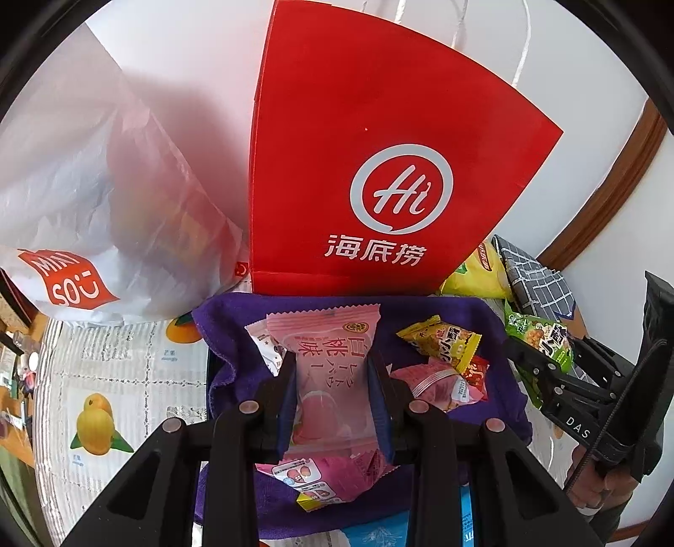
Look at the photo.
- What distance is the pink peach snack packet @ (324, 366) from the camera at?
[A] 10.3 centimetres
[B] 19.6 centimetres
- [A]
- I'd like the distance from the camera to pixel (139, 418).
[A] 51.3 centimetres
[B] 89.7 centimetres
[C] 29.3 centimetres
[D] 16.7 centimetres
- [D]
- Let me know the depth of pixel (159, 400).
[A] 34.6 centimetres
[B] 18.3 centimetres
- [B]
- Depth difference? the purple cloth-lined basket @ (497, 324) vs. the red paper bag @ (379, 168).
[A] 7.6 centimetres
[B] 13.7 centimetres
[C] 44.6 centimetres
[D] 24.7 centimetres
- [B]
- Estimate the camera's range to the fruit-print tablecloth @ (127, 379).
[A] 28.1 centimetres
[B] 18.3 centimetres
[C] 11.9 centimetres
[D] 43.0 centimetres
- [B]
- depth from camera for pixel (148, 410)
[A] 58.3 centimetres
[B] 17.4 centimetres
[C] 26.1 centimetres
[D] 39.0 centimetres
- [B]
